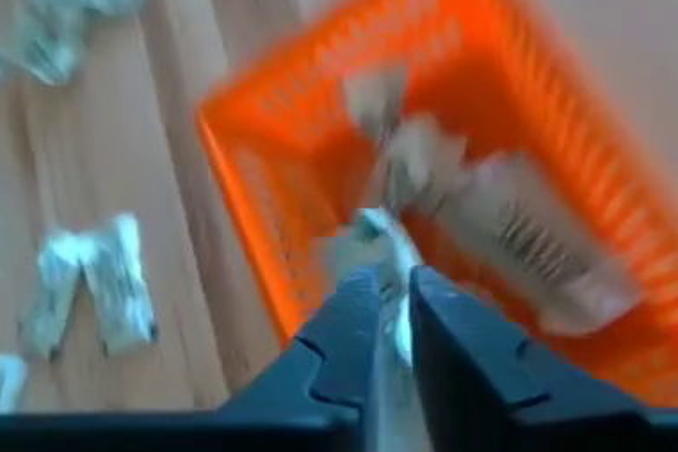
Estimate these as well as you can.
<question>Along the direction of approach, how far does the orange bin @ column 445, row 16 lie ahead of the tips, in cm? Roughly is fine.</question>
<answer>12 cm</answer>
<question>Give me the in-plane correction for aiming the gripper at the orange bin. Use cm. Roughly is fine.</question>
<answer>right 3 cm, then up 4 cm</answer>
